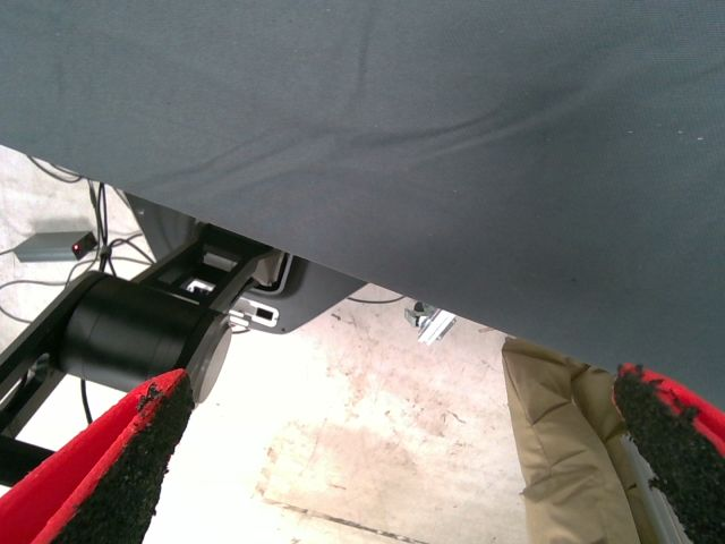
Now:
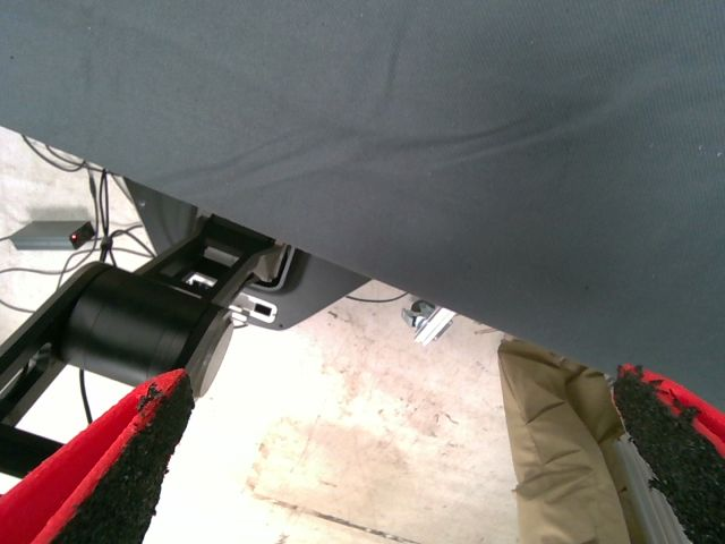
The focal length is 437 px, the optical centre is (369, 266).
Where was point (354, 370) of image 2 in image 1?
[359, 371]
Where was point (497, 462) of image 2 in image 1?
[507, 461]
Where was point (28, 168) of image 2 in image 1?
[30, 180]
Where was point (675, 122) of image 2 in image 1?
[653, 108]
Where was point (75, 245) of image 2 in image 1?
[77, 255]
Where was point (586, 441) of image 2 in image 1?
[592, 440]
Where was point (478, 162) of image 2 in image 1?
[455, 155]
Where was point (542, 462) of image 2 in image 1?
[549, 464]
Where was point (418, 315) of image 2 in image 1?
[421, 315]
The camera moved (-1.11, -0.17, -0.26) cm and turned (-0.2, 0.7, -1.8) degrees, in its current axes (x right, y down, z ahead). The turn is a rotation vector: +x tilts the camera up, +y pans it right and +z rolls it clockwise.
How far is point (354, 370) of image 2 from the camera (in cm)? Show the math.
Match in image 1: (359, 371)
Lens distortion: small
Without the rotation = (359, 371) rotated by (0.2, -0.7, 1.8) degrees = (350, 369)
Parallax in x = 350 - 354 = -4 px, too small to triangulate
Depth by eye ≈ 151.0 cm
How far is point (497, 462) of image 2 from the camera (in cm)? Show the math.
Match in image 1: (507, 461)
Lens distortion: small
Without the rotation = (507, 461) rotated by (0.2, -0.7, 1.8) degrees = (495, 463)
Parallax in x = 495 - 497 = -2 px, too small to triangulate
Depth by eye ≈ 168.5 cm
